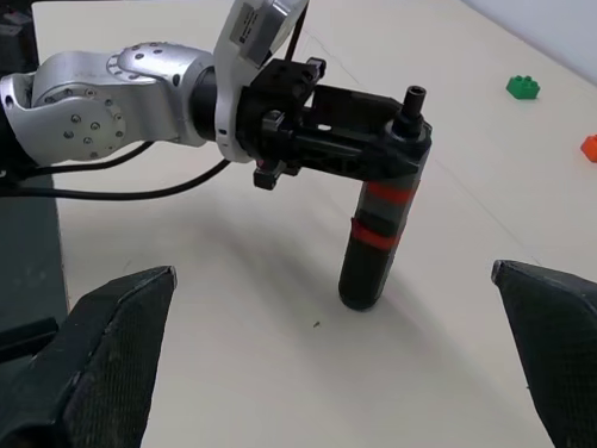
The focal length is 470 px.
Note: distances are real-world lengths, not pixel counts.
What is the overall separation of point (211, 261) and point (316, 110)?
0.154 metres

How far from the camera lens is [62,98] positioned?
27.0 centimetres

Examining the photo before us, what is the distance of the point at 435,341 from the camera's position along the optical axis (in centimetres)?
33.3

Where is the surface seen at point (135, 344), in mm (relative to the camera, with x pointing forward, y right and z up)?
(77, -28, -20)

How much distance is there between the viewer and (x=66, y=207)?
38.0cm

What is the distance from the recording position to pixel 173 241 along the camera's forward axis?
1.222ft

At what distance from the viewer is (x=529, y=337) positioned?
0.088 metres

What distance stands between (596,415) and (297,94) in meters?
0.219

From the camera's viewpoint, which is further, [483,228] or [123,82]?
[483,228]

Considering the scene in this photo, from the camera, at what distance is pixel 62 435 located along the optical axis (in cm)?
5.4

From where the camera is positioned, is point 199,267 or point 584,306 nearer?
point 584,306

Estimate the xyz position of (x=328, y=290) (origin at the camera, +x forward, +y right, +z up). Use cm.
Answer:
(35.6, 2.2, -5.1)

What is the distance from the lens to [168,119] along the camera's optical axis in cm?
29.2

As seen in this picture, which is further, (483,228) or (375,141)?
(483,228)

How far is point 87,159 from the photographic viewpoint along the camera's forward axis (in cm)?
29.4

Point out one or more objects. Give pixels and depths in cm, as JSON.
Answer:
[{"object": "screwdriver", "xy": [380, 225], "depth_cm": 28.2}]
